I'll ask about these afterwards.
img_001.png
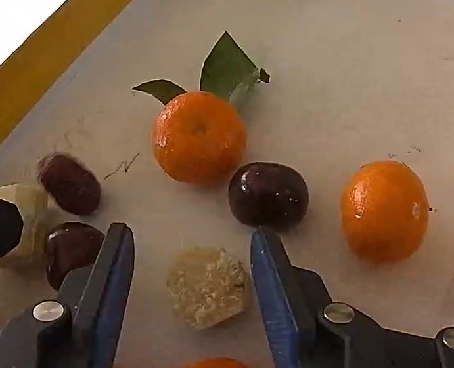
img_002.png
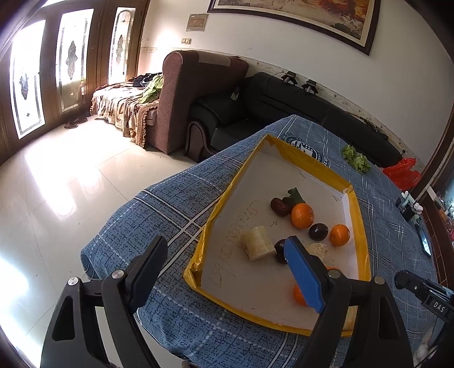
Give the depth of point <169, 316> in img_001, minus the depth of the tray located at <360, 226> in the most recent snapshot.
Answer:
-8.5cm
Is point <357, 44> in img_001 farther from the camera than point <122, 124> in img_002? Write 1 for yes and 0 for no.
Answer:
0
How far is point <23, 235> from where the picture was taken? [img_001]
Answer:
14.9cm
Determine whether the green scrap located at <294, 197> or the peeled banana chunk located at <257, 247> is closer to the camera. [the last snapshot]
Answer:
The peeled banana chunk
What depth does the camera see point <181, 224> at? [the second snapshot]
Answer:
19.2cm
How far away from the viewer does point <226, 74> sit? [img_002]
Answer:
131.7cm
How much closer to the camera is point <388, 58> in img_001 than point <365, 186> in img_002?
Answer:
23.5cm
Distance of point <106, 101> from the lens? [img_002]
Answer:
149.2cm
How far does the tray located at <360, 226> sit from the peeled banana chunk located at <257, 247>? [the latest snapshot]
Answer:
21.1cm
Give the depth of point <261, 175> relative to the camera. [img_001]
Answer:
14.1cm
